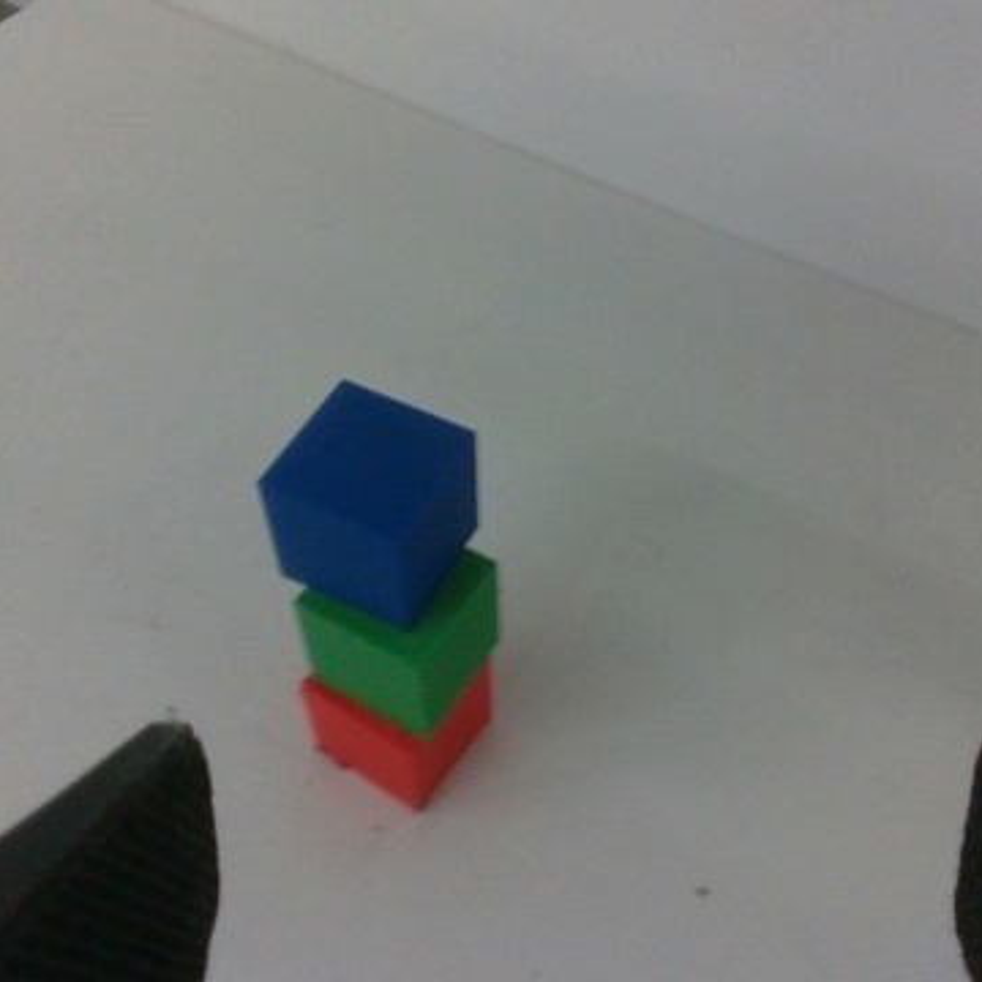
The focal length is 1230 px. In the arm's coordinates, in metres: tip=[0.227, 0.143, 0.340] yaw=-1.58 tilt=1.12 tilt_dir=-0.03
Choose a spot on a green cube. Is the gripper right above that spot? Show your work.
Green cube: at (405, 647)
Going straight down, the gripper lands: below the image
Error right in the image ≈ -0.037 m
Error up in the image ≈ 0.179 m
Image right, in the arm's axes = (cos(yaw), sin(yaw)) = (cos(-1.58), sin(-1.58)) = (-0.009, -1.000)
Image up, in the arm's axes = (-sin(yaw), cos(yaw)) = (1.000, -0.009)
Move = error right × image right + error up × image up = -0.037 × (-0.009, -1.000) + 0.179 × (1.000, -0.009) = (0.179, 0.035) m
Target = tip + move = (0.227, 0.143) + (0.179, 0.035) = (0.406, 0.178) m
Distance to move = √(0.179² + 0.035²) = 0.182 m
Lined up (within 0.02 m)? 0.182 ≥ 0.02, so no
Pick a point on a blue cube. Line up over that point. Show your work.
Blue cube: at (369, 492)
Going straight down, the gripper lands: below the image
Error right in the image ≈ -0.047 m
Error up in the image ≈ 0.198 m
Image right, in the arm's axes = (cos(yaw), sin(yaw)) = (cos(-1.58), sin(-1.58)) = (-0.009, -1.000)
Image up, in the arm's axes = (-sin(yaw), cos(yaw)) = (1.000, -0.009)
Move = error right × image right + error up × image up = -0.047 × (-0.009, -1.000) + 0.198 × (1.000, -0.009) = (0.198, 0.045) m
Target = tip + move = (0.227, 0.143) + (0.198, 0.045) = (0.425, 0.188) m
Distance to move = √(0.198² + 0.045²) = 0.203 m
Lined up before the move (within 0.02 m)? 0.203 ≥ 0.02, so no
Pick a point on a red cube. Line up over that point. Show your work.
Red cube: at (391, 737)
Going straight down, the gripper lands: below the image
Error right in the image ≈ -0.043 m
Error up in the image ≈ 0.178 m
Image right, in the arm's axes = (cos(yaw), sin(yaw)) = (cos(-1.58), sin(-1.58)) = (-0.009, -1.000)
Image up, in the arm's axes = (-sin(yaw), cos(yaw)) = (1.000, -0.009)
Move = error right × image right + error up × image up = -0.043 × (-0.009, -1.000) + 0.178 × (1.000, -0.009) = (0.178, 0.041) m
Target = tip + move = (0.227, 0.143) + (0.178, 0.041) = (0.405, 0.184) m
Distance to move = √(0.178² + 0.041²) = 0.183 m
Lined up before the move (within 0.02 m)? 0.183 ≥ 0.02, so no
